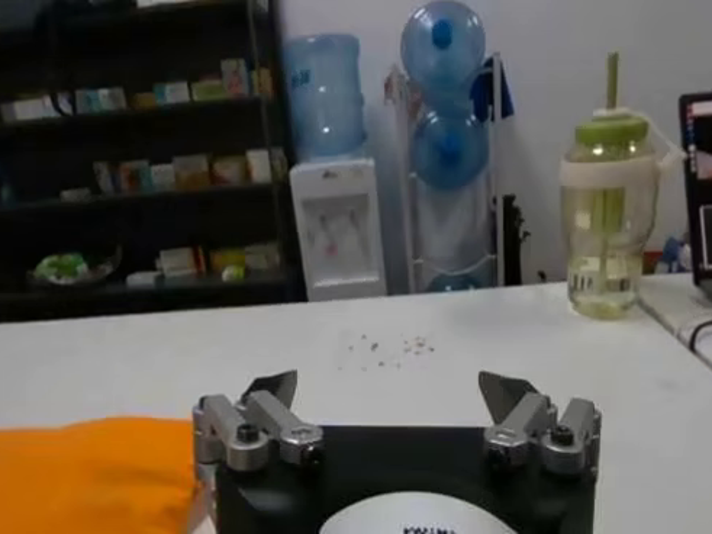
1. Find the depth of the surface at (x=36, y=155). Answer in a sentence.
From where the picture was taken, the surface at (x=36, y=155) is about 2.10 m away.
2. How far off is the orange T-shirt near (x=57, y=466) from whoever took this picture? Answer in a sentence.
The scene depth at the orange T-shirt near (x=57, y=466) is 0.43 m.
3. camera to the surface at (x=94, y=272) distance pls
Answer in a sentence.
The distance between the camera and the surface at (x=94, y=272) comes out to 2.01 m.
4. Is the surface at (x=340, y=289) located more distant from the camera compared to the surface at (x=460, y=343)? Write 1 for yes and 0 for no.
1
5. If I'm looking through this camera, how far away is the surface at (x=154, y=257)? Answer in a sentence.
The range from the camera to the surface at (x=154, y=257) is 2.17 m.
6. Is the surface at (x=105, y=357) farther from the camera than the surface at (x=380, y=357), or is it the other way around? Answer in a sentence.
Comparing the surface at (x=105, y=357) with the surface at (x=380, y=357), the object at greater depth is the surface at (x=105, y=357).
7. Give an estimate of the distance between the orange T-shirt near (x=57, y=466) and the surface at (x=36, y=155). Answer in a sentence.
The distance separating the orange T-shirt near (x=57, y=466) and the surface at (x=36, y=155) is roughly 2.12 m.
